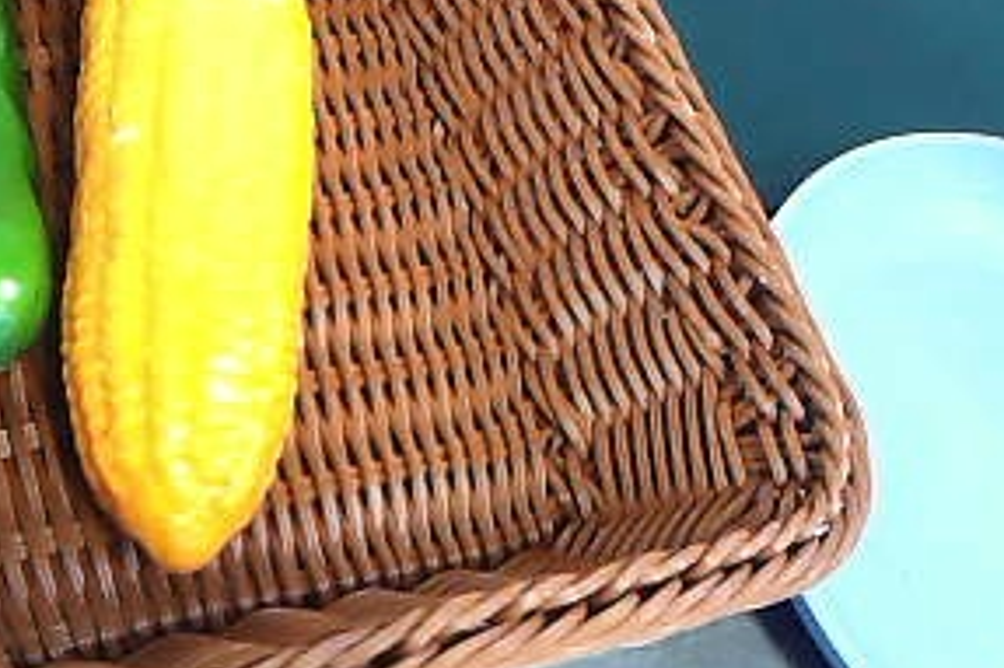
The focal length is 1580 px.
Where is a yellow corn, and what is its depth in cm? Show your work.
Pixel: (194, 127)
Edges: (72, 236), (305, 253)
Apparent span = sqrt((305 - 72)^2 + (253 - 236)^2) = 234 px
True span ≈ 4.3 cm
Depth = focal length * true span / apparent span = 1580 * 4.3 / 234 = 29.0 cm
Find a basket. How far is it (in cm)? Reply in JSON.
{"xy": [575, 442], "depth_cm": 35.3}
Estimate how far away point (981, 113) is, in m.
0.491
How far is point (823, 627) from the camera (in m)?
0.350
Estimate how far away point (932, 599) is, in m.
0.386
